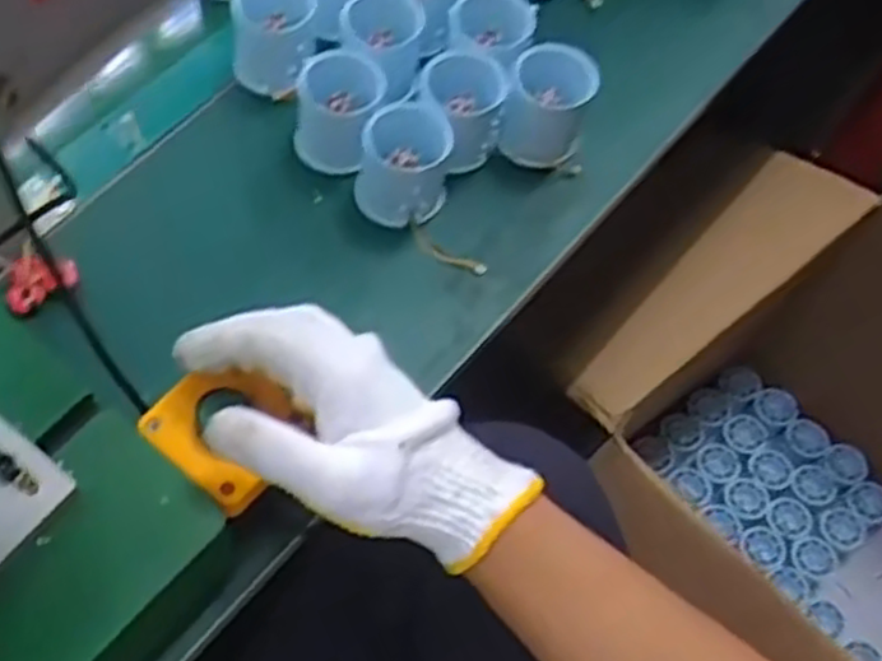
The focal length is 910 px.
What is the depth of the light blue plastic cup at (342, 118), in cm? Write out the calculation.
Endpoints: (339, 48), (339, 176)
Actual span ≈ 8.0 cm
Span in the image = 176 - 48 = 128 px
Depth = focal length × actual span / span in the image = 910 × 8.0 / 128 = 56.9 cm
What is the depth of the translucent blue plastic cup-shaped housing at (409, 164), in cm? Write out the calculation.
Endpoints: (403, 101), (403, 229)
Actual span ≈ 7.9 cm
Span in the image = 229 - 101 = 128 px
Depth = focal length × actual span / span in the image = 910 × 7.9 / 128 = 56.2 cm
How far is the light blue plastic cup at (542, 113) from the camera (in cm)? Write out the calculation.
Endpoints: (567, 44), (526, 168)
Actual span ≈ 8.4 cm
Span in the image = √((567 - 526)² + (168 - 44)²) = 131 px
Depth = focal length × actual span / span in the image = 910 × 8.4 / 131 = 58.4 cm
